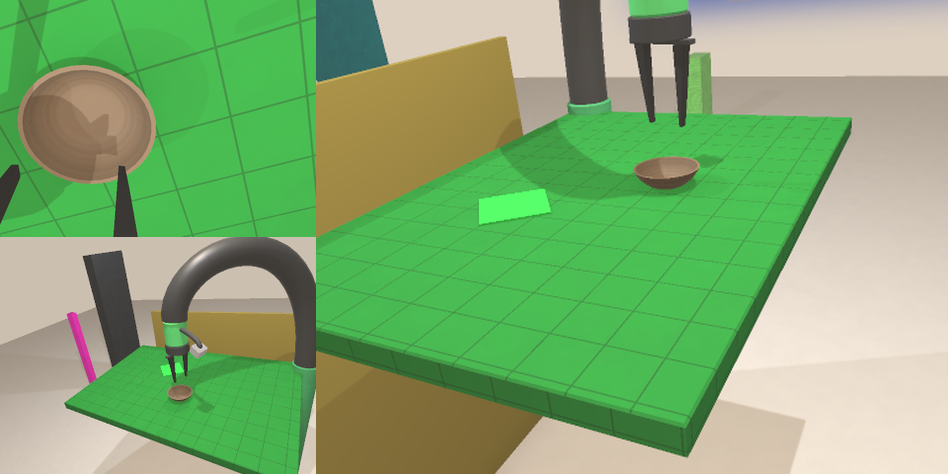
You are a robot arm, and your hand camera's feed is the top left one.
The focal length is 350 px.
Q1. Give the distance from the end effector fingertips to the bowl. In mm, please. No need to be exact. Leave out the unit.
A1. 76

